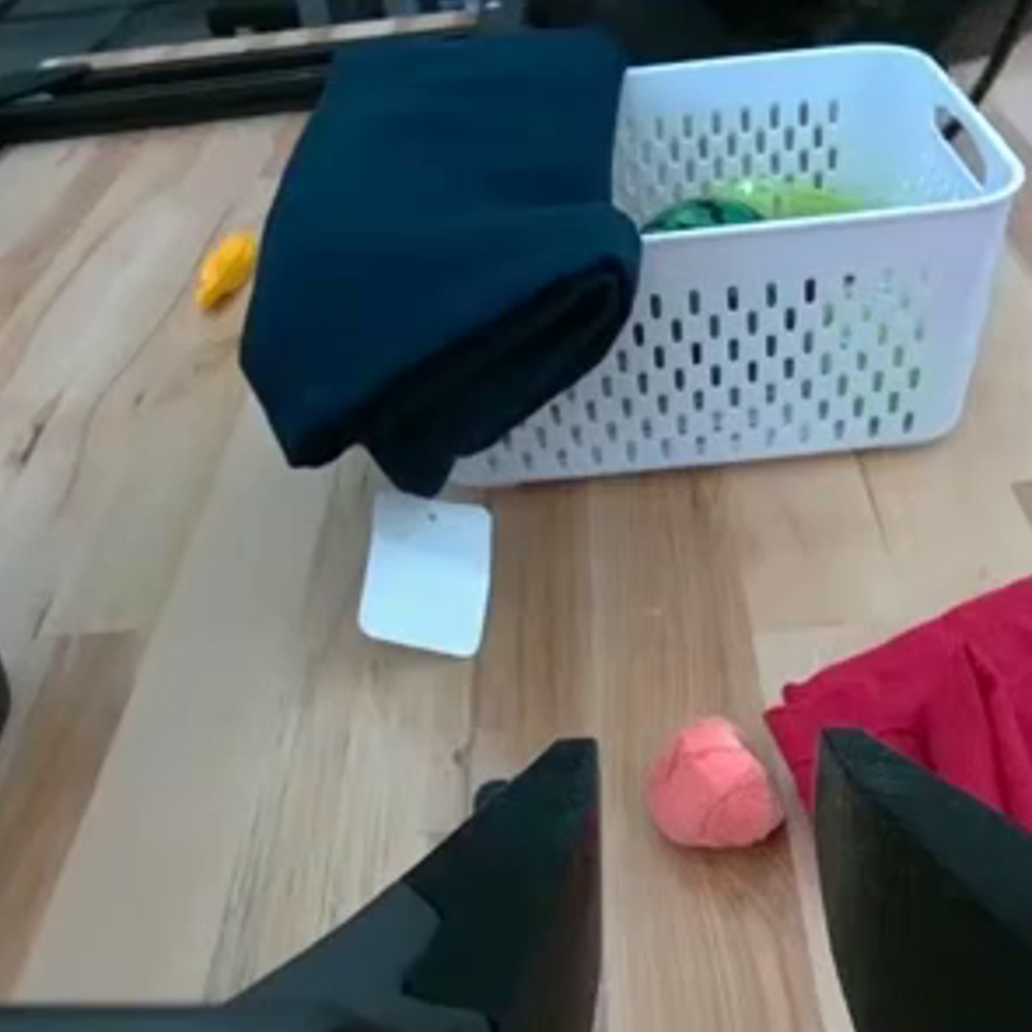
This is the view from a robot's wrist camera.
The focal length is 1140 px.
A grasp on the small white tag located at (425, 603) requires a jaw opening of about 3.4cm.
The picture puts the small white tag located at (425, 603) at a depth of 32.2cm.
